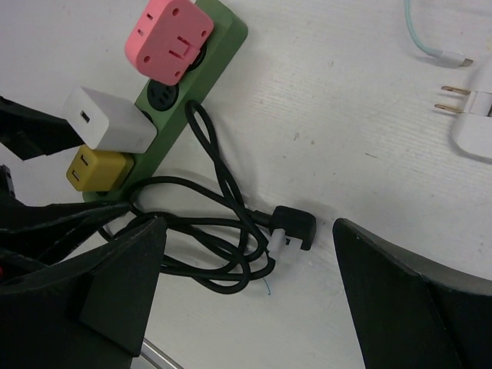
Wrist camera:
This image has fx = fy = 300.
After a quarter turn to the right, which edge would the plug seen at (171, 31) be closer to, the top or bottom?
A. top
B. bottom
A. top
Pushing the white adapter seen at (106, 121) leftward: does that bring it nearer the image centre?
A. no
B. yes
A. no
Seen through the back of a slide of this image, which side holds the white adapter, right or left?
A. left
B. right
B. right
